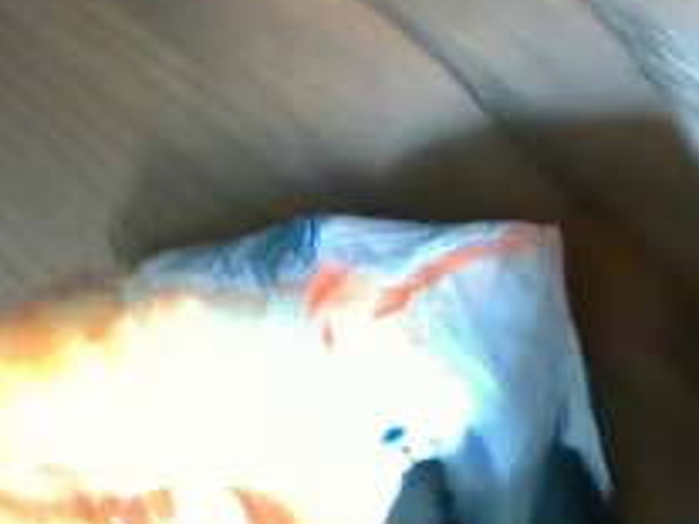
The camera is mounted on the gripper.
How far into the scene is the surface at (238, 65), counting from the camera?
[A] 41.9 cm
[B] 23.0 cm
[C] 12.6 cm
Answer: C
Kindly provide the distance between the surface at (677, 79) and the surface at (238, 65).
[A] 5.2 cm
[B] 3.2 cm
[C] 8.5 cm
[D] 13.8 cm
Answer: A
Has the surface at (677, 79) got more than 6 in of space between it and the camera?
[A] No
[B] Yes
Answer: A
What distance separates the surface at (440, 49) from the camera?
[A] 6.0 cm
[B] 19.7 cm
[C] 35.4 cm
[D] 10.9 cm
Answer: D
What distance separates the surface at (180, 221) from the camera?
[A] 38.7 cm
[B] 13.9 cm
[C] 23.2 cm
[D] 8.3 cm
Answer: B
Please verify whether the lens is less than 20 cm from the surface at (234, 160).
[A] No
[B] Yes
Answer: B
